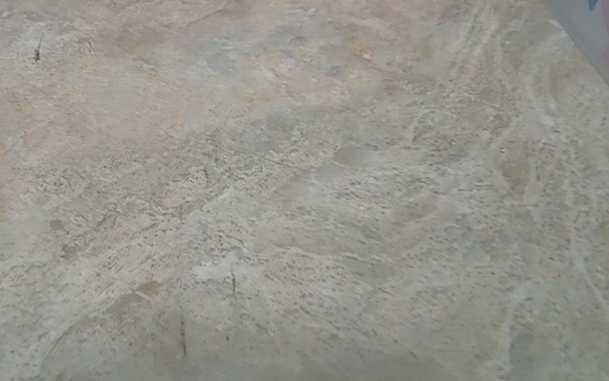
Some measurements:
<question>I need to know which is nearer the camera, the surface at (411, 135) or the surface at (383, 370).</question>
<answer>The surface at (383, 370).</answer>
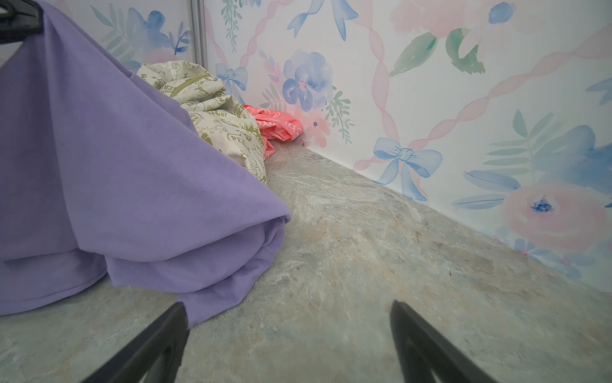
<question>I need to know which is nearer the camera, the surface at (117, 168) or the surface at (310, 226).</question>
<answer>The surface at (117, 168).</answer>
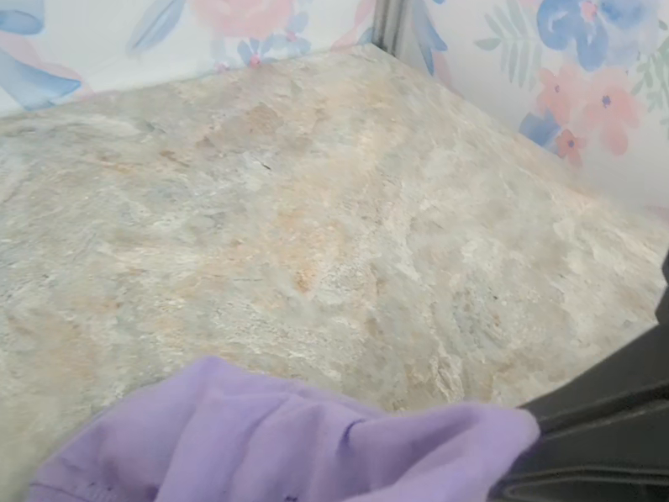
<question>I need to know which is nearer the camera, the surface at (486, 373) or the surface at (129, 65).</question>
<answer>The surface at (486, 373).</answer>
